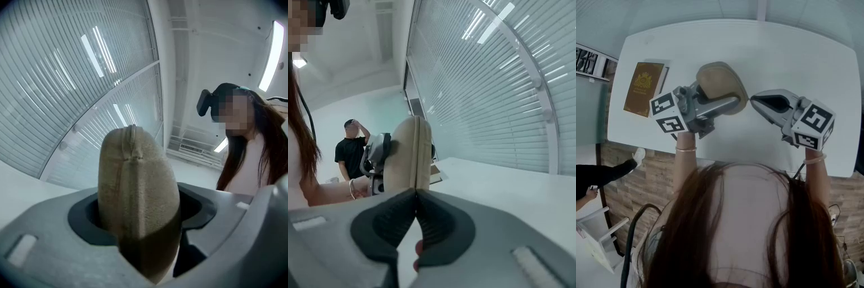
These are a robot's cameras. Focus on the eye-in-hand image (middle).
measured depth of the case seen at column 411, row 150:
5.1 inches.
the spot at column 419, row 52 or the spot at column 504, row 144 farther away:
The spot at column 419, row 52.
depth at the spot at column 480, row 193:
13.3 inches.
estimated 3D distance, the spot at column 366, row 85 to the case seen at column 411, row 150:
114.1 inches.
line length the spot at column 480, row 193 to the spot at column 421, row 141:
12.8 inches.
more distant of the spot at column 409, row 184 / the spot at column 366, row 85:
The spot at column 366, row 85.
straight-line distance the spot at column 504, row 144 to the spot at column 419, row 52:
48.7 inches.
